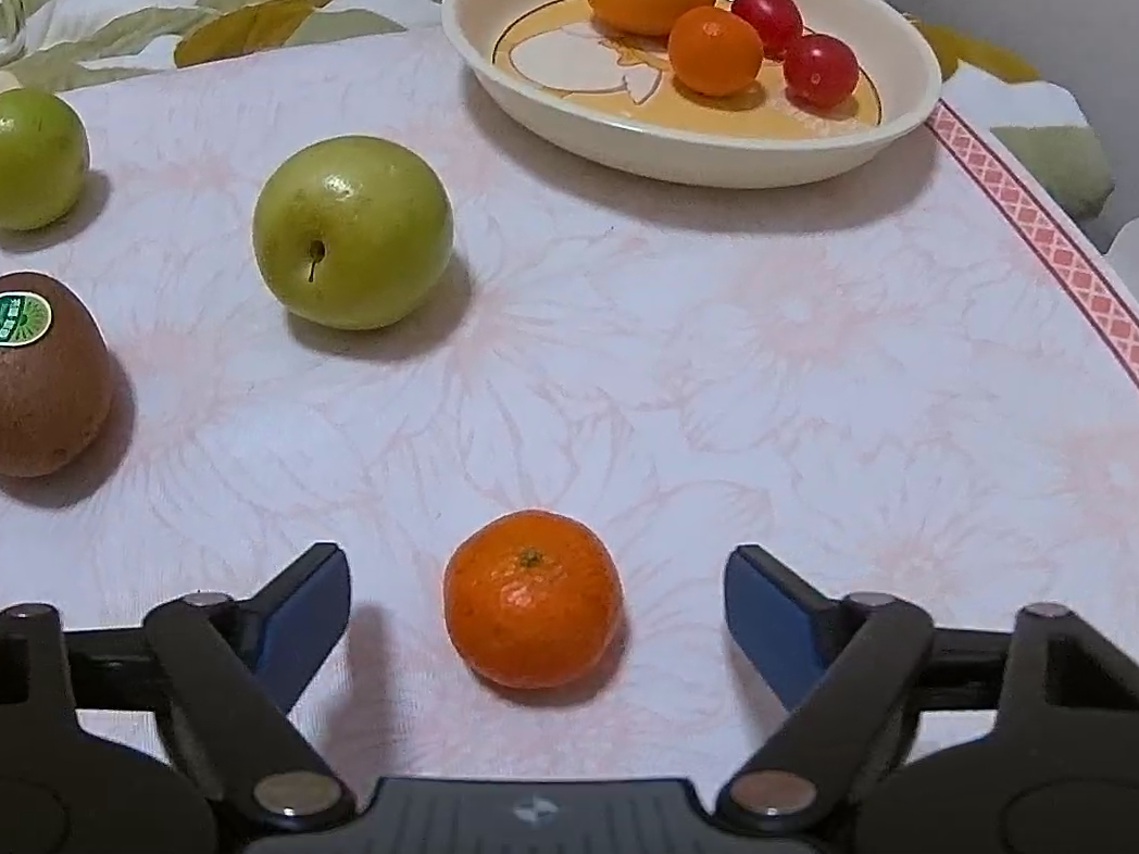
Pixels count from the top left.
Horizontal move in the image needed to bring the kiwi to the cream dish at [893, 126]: right.
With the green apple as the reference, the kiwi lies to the left in the picture.
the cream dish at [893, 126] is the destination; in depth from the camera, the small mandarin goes farther
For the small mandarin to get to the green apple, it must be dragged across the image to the left.
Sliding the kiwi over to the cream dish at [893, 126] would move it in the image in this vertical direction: up.
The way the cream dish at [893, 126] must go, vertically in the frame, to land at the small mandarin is down.
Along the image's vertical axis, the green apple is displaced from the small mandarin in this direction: up.
